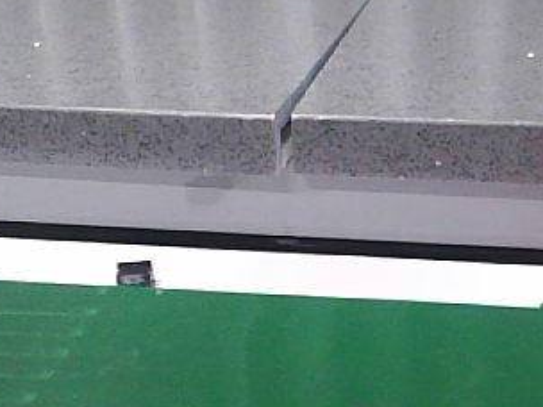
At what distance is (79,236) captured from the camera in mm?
615

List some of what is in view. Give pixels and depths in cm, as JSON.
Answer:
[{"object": "green conveyor belt", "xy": [222, 391], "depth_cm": 32.3}]

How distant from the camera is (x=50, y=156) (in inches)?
22.76

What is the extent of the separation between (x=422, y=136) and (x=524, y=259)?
11.1 cm

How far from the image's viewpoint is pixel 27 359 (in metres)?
0.351

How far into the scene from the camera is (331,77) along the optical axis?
61.3 centimetres

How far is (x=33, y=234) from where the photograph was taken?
622 mm

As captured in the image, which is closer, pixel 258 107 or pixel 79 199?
pixel 258 107

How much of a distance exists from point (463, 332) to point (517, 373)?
0.108 feet

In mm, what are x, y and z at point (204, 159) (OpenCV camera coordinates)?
(-42, -27, 556)

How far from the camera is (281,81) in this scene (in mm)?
608

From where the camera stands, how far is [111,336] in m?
0.362

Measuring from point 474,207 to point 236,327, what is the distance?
0.237m

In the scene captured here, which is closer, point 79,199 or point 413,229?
point 413,229

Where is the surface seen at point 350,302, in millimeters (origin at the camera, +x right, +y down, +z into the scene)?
(34, 43, 375)

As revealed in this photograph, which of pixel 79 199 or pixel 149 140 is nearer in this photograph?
pixel 149 140

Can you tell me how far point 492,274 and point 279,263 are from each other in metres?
0.135

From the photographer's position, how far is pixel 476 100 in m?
0.548
